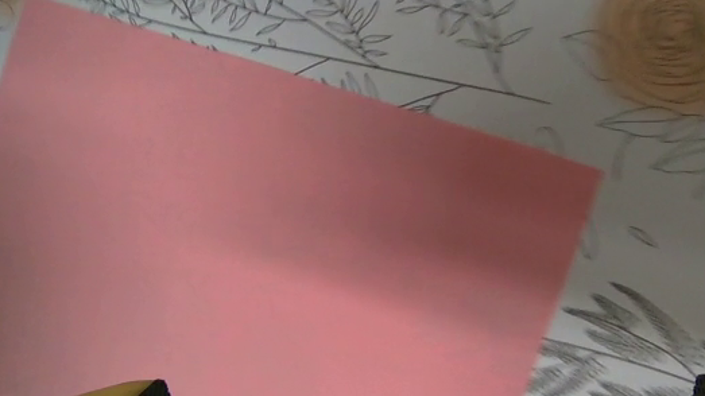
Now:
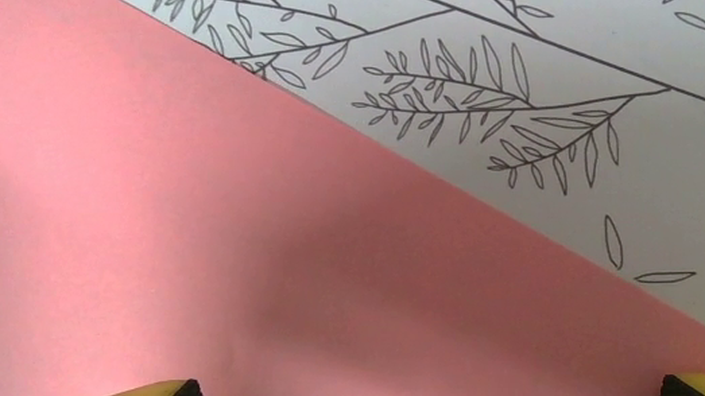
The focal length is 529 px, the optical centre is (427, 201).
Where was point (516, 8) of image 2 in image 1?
[365, 52]
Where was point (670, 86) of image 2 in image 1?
[461, 84]
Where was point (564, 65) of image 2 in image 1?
[397, 81]
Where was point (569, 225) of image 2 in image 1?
[414, 180]
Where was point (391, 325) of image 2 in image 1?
[311, 263]
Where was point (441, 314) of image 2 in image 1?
[341, 250]
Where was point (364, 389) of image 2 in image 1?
[299, 310]
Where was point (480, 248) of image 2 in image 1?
[360, 203]
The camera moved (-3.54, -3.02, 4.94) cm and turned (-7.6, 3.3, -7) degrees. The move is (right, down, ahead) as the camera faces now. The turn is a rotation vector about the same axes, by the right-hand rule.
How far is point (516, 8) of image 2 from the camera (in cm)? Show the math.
In image 1: (365, 52)
Lens distortion: small
With the camera's turn undone = (365, 52) rotated by (7.6, -3.3, 7) degrees = (354, -37)
Disparity in x = 354 − 516 = -162 px
Pixels from centre = 354 − 427 = -73 px
Depth = (focal length × move right − pixels from centre × move ahead) / disparity = (529 × (-3.54) − (-73) × 4.94) / (-162) = (-1872.66 − (-360.62)) / (-162) = -1512.04 / (-162) = 9.3 cm
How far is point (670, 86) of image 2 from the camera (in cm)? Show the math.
In image 1: (461, 84)
Lens distortion: small
With the camera's turn undone = (461, 84) rotated by (7.6, -3.3, 7) degrees = (450, 12)
Disparity in x = 450 − 670 = -220 px
Pixels from centre = 450 − 427 = 23 px
Depth = (focal length × move right − pixels from centre × move ahead) / disparity = (529 × (-3.54) − 23 × 4.94) / (-220) = (-1872.66 − 113.62) / (-220) = -1986.28 / (-220) = 9.0 cm
